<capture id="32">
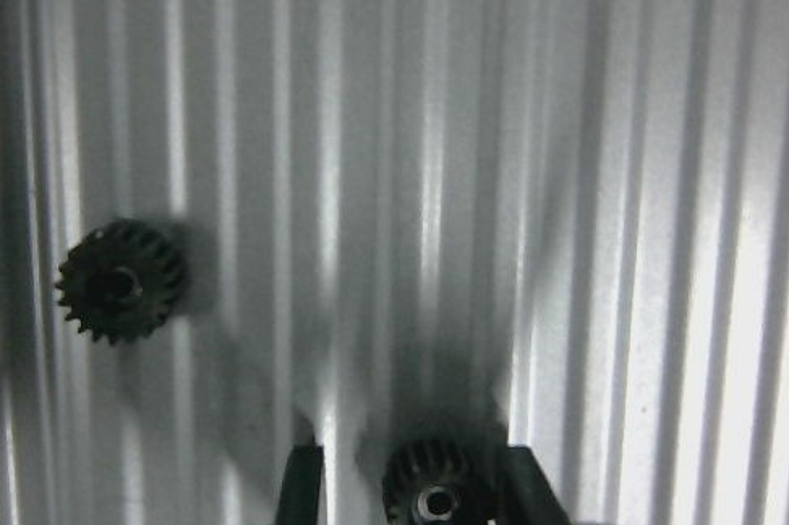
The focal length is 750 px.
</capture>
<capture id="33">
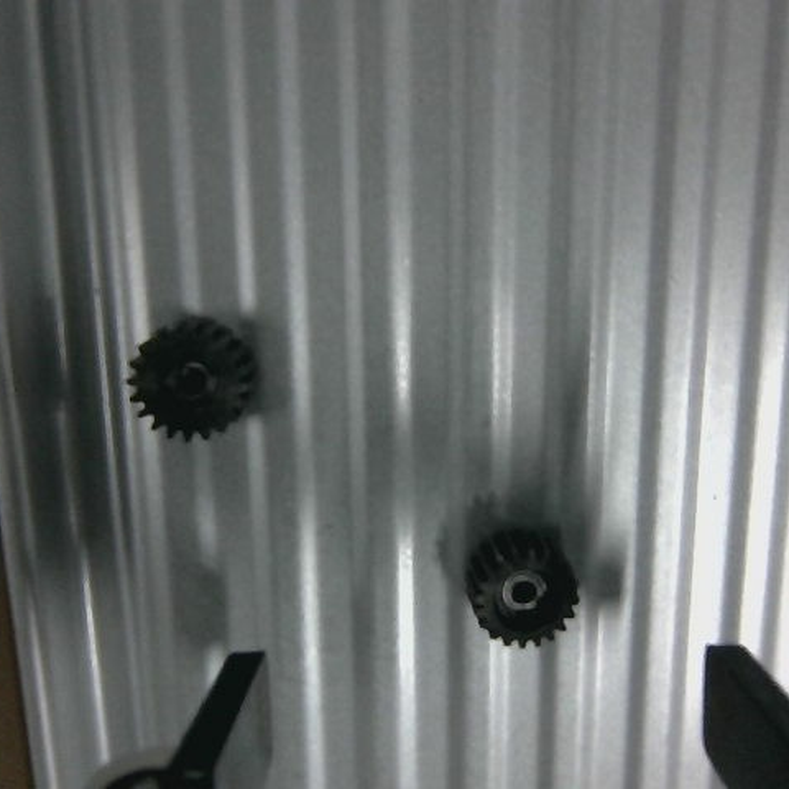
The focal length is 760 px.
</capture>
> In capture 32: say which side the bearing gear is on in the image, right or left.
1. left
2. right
1. left
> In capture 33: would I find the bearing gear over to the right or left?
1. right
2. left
2. left
